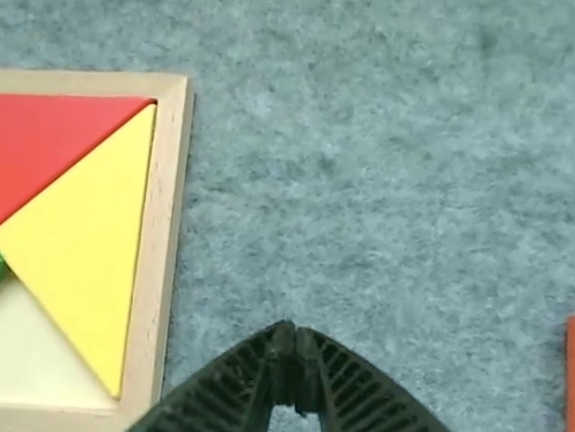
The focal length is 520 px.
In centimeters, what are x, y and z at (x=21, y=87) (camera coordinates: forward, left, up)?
(18.9, 9.0, 4.4)

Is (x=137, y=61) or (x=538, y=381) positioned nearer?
(x=538, y=381)

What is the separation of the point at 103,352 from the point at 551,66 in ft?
0.567

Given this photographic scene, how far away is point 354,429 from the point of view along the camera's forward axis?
0.089m

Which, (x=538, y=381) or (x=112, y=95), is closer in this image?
(x=538, y=381)

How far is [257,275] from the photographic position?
0.560ft

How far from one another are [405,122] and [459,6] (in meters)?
0.047

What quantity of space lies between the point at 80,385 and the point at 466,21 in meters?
0.175

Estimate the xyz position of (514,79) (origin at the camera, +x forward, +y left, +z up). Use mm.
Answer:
(175, -77, 47)

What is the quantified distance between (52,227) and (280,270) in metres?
0.074

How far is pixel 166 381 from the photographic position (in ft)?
0.549

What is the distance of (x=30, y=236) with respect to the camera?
17.5 cm

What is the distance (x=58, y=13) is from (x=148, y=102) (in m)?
0.057

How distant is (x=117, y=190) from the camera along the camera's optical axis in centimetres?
17.5

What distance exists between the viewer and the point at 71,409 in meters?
0.162

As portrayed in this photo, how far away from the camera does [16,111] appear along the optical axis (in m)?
0.186

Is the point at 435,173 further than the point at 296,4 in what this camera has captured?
No

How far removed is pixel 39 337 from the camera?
0.172 meters

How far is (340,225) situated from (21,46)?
5.31 inches

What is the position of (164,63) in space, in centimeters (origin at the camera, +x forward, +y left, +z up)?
(19.4, 4.3, 5.4)

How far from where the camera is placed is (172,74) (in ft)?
0.600
